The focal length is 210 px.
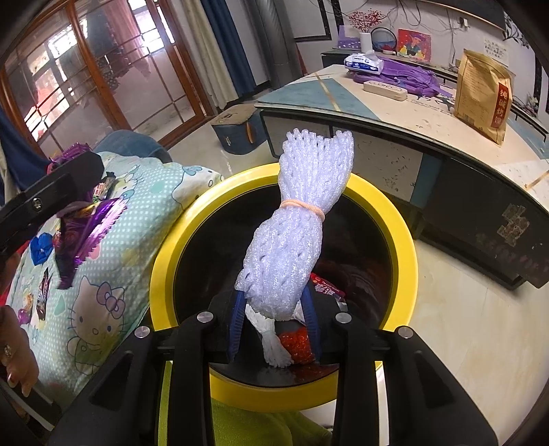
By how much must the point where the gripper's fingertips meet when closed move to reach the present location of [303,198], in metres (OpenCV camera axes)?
(0.019, -0.054, 0.006)

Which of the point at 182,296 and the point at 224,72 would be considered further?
the point at 224,72

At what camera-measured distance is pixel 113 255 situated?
174 millimetres

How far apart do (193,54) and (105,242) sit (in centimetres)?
208.2

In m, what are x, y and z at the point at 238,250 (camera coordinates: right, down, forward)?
(-0.054, 0.038, 0.323)

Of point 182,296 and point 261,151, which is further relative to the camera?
point 261,151

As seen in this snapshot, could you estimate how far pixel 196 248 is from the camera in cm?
26.0

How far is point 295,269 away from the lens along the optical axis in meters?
0.10

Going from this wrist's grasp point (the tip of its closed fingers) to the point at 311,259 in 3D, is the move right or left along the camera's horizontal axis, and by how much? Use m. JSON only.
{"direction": "right", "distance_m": 0.019}

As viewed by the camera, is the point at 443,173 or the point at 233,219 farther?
the point at 443,173

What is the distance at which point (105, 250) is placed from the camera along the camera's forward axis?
17.3 centimetres

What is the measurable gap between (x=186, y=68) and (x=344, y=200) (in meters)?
2.21

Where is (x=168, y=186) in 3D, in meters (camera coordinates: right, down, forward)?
(-0.122, -0.046, 0.225)

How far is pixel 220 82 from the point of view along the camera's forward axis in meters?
1.60

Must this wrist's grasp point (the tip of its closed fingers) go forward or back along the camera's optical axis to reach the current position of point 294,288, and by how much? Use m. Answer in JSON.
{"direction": "back", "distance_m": 0.034}

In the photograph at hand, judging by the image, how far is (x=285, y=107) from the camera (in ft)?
2.03

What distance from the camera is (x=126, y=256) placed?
0.18 m

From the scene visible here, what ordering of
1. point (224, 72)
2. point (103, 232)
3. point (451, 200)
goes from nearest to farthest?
point (103, 232) → point (451, 200) → point (224, 72)

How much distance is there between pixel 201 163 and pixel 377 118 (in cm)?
121.4

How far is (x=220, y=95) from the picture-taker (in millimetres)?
1717

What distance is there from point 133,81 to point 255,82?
1251mm

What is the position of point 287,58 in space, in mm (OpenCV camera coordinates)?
(148, -1700, 1645)

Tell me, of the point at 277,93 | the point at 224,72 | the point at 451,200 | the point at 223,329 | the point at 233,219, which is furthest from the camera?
the point at 224,72

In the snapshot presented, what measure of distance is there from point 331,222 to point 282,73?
7.150 ft

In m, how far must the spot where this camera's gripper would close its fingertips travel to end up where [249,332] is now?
0.25

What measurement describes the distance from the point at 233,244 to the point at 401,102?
66.0cm

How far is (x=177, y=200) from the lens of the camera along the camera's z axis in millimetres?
231
